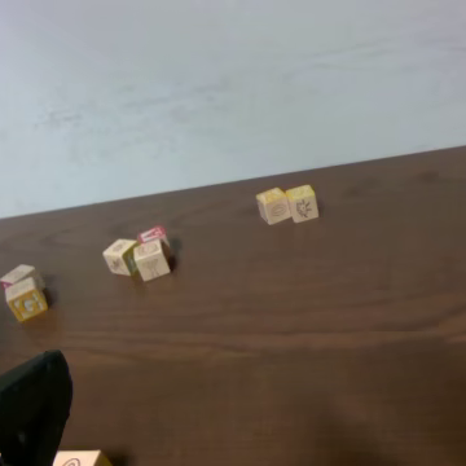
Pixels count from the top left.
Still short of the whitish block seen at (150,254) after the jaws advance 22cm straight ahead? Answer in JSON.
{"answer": true}
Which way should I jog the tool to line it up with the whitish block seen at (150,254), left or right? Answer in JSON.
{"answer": "left"}
